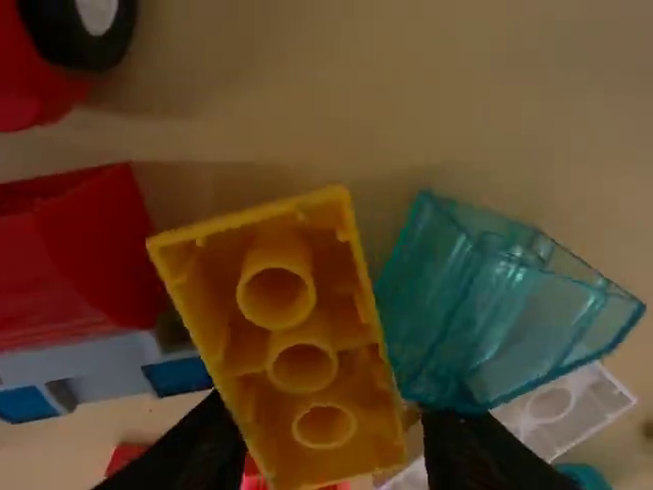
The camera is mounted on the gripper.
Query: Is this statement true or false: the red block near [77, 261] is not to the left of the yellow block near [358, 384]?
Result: false
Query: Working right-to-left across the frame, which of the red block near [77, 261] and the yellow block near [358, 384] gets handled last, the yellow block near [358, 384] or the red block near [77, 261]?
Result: the red block
